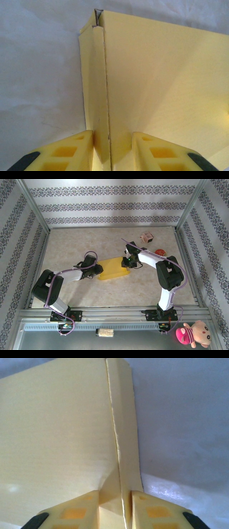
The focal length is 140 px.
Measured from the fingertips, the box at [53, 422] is three inches away.
